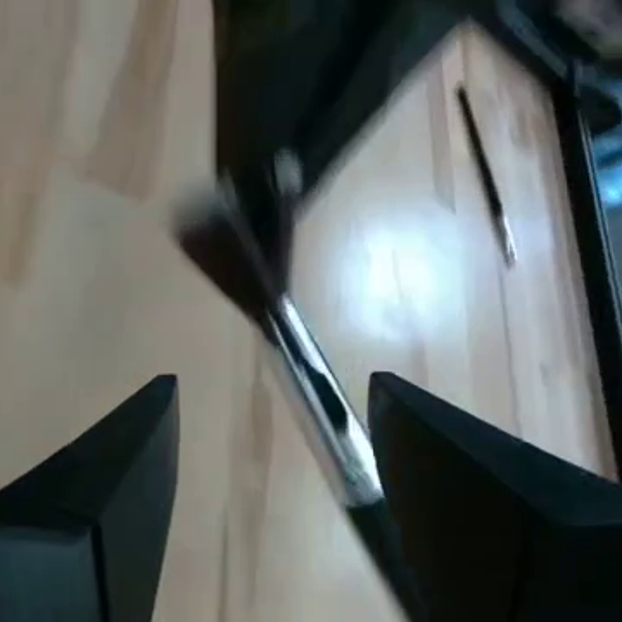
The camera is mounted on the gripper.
Prompt: How far does the brush lie from the point of view of this shot, in meters? No need to be exact.
Response: 0.10

Prompt: up or down, end-effector frame, gripper line to the brush, how far
In meters, please. No need to be exact. Count down as positive.
Response: -0.03

Prompt: how much to nudge the hand left or right for the brush
In meters, please. No need to be exact. Use signs: + is left.
Response: +0.01

